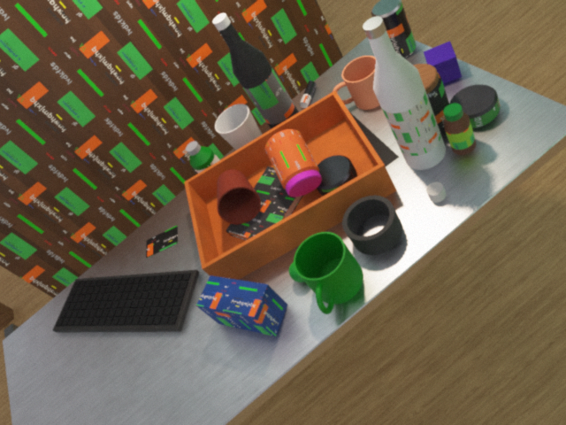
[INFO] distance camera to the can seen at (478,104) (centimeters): 95.7
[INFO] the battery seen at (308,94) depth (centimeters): 123.5
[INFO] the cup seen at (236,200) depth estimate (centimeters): 112.1
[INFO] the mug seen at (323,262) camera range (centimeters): 93.9
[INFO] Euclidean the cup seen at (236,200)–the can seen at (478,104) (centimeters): 51.0
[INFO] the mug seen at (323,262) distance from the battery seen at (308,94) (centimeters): 47.0
